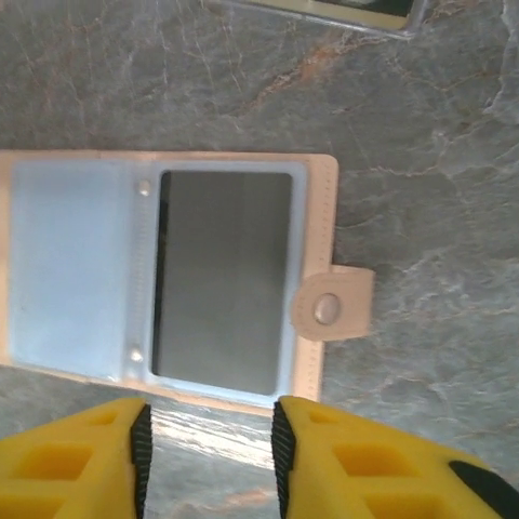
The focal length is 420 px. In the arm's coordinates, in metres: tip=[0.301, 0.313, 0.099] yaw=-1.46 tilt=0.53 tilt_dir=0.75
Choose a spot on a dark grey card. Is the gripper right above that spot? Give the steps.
Dark grey card: pixel (223, 279)
Spot straight below the gripper: (275, 341)
Offset right in the image ≈ -0.021 m
Offset up in the image ≈ 0.023 m
Image right, in the arm's axes = (cos(yaw), sin(yaw)) = (cos(-1.46), sin(-1.46)) = (0.111, -0.994)
Image up, in the arm's axes = (-sin(yaw), cos(yaw)) = (0.994, 0.111)
Move = offset right × image right + offset up × image up = -0.021 × (0.111, -0.994) + 0.023 × (0.994, 0.111) = (0.021, 0.023) m
Goal = tip + move = (0.301, 0.313) + (0.021, 0.023) = (0.322, 0.336) m
Length of the move = √(0.021² + 0.023²) = 0.031 m
Lined up (within 0.02 m)? 0.031 ≥ 0.02, so no
